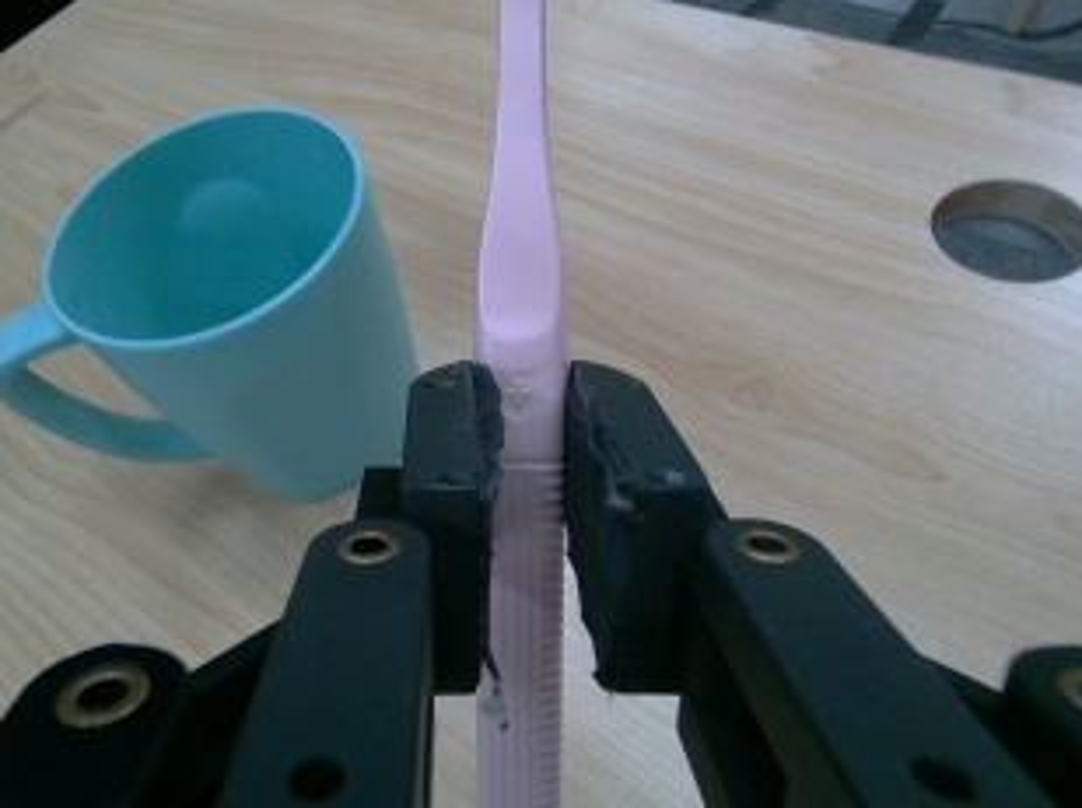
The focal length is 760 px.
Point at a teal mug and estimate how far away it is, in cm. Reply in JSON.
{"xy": [222, 288], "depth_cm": 25.9}
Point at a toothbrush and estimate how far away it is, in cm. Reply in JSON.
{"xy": [519, 278], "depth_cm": 9.5}
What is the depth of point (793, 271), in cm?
27.4
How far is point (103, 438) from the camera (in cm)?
23.5
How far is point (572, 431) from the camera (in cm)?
9.4
